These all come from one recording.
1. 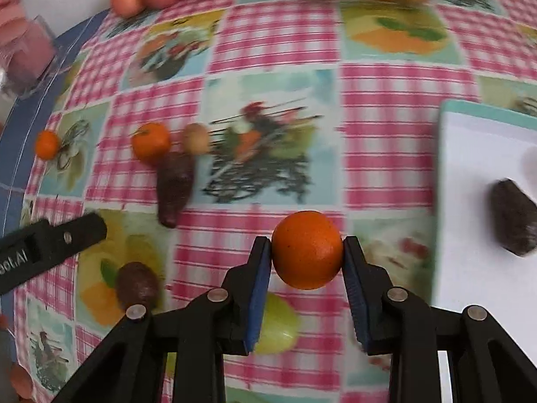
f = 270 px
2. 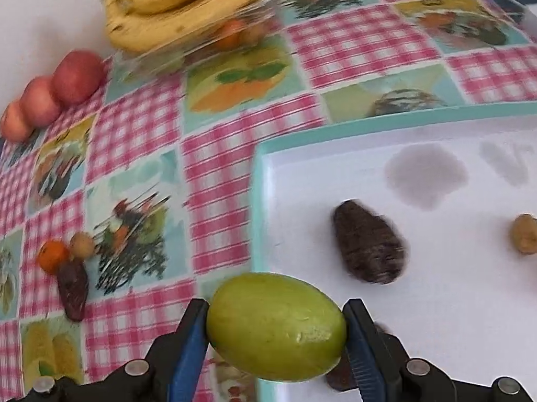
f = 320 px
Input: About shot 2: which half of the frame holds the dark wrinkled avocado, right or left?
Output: right
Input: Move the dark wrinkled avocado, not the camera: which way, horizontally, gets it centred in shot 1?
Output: left
